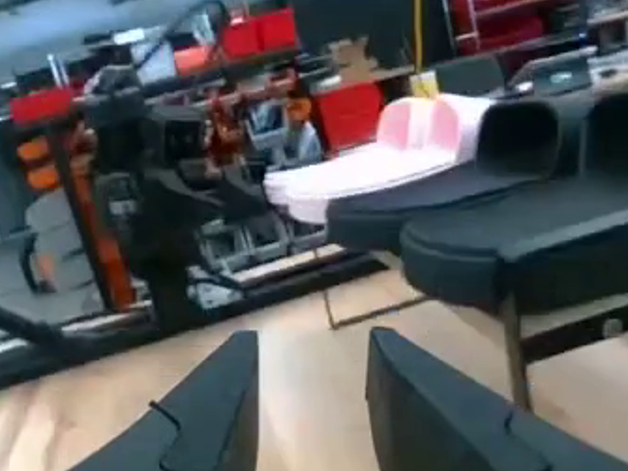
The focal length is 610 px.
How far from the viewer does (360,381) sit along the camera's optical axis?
529mm

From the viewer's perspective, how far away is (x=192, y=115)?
1.928ft

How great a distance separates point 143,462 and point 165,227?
19.51 inches

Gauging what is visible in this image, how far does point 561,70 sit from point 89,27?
154.64 inches

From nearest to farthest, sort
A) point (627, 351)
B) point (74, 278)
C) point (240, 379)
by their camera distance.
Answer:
point (240, 379)
point (627, 351)
point (74, 278)

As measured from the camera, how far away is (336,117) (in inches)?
99.21

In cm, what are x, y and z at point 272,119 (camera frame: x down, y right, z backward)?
(-42.6, -15.8, -224.1)

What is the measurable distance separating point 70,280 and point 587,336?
9.162 ft

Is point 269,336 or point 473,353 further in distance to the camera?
point 269,336

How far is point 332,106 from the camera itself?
99.04 inches

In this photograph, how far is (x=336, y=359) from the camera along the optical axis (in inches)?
22.73

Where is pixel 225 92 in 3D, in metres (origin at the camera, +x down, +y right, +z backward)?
(-0.530, -0.334, -2.256)

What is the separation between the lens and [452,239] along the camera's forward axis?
0.828 ft

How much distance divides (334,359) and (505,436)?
519 mm

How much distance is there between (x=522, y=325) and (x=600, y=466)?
0.18 metres

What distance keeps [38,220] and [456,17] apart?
3688mm

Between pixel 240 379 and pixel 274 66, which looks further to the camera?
pixel 274 66

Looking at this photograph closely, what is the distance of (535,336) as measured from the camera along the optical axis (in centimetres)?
23.3

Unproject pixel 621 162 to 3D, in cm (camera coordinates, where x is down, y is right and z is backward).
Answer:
(-3.5, 14.7, -30.9)

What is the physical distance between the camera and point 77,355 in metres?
0.70

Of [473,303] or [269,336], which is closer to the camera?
[473,303]

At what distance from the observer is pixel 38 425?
571 mm

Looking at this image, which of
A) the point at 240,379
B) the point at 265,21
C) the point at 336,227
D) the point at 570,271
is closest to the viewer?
the point at 240,379
